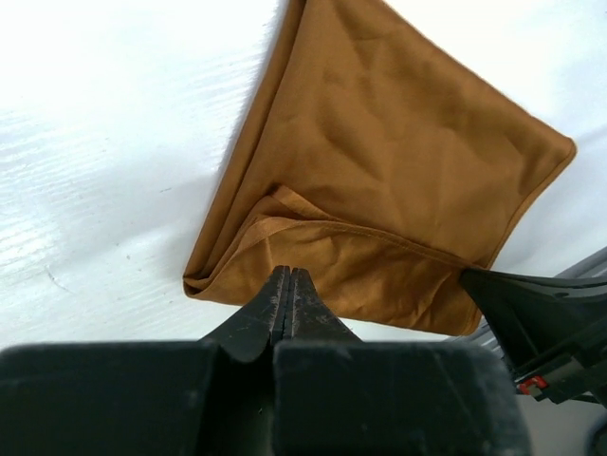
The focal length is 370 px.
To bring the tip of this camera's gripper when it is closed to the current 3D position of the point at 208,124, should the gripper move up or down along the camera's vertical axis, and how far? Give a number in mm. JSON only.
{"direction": "up", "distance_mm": 67}

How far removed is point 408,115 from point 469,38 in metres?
0.059

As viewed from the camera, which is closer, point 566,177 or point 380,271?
point 380,271

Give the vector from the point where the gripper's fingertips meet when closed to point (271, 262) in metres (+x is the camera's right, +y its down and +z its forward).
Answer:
(-0.014, 0.001, 0.063)

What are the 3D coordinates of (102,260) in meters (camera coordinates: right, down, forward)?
(-0.097, 0.013, 0.176)

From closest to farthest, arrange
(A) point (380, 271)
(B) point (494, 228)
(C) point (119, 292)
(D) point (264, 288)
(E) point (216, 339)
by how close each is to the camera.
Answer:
(E) point (216, 339) < (D) point (264, 288) < (C) point (119, 292) < (A) point (380, 271) < (B) point (494, 228)

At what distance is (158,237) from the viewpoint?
0.603ft

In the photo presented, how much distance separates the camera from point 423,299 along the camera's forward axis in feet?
0.965

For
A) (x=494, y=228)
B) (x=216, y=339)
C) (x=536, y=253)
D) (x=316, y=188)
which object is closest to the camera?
(x=216, y=339)

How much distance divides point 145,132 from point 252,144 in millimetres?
49

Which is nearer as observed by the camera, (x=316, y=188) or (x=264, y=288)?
(x=264, y=288)

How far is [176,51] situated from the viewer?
0.507ft

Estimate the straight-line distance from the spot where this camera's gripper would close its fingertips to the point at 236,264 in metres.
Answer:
0.062

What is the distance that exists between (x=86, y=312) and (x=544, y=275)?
15.99 inches

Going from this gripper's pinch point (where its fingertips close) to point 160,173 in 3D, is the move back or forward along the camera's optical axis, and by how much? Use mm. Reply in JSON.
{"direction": "forward", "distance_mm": 22}

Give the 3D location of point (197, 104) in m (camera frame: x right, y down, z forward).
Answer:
(-0.049, -0.058, 0.167)

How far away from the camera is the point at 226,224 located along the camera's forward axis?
0.193 meters

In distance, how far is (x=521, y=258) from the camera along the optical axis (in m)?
0.342

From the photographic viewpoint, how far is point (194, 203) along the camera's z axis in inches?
7.29

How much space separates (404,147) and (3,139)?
0.644 ft

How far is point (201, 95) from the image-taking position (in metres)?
0.166

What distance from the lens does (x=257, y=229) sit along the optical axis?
0.635 ft

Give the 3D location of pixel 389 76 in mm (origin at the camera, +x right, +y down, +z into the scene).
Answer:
(45, -85, 200)

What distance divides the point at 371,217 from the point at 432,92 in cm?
8.1

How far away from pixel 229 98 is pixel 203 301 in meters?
0.110

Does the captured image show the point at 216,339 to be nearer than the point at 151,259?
Yes

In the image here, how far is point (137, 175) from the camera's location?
6.60 inches
